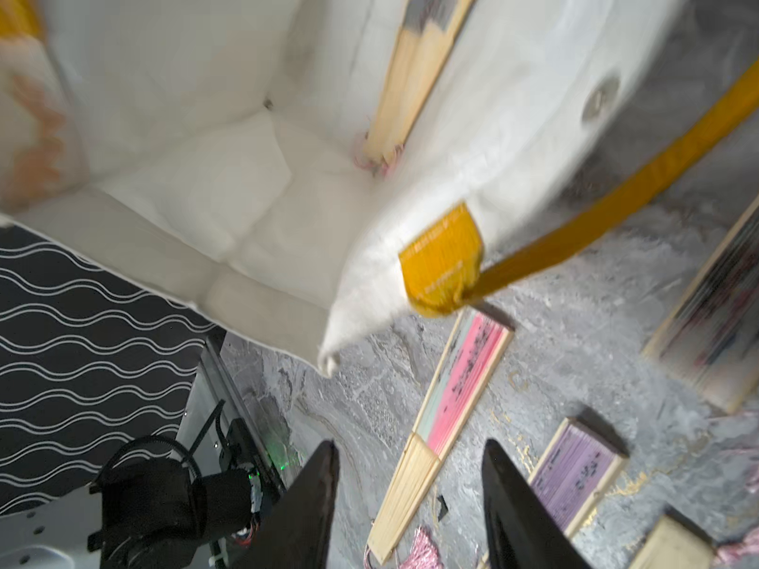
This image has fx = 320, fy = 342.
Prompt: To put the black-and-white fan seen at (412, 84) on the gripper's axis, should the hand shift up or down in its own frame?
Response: Move up.

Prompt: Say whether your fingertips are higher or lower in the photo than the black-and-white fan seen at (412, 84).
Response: The fingertips are lower in the photo.

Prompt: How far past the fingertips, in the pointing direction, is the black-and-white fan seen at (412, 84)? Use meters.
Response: 0.196 meters ahead.

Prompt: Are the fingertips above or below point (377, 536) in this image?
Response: The fingertips appear above point (377, 536) in the image.

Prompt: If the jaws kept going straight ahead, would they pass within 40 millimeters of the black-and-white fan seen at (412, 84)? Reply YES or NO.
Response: NO

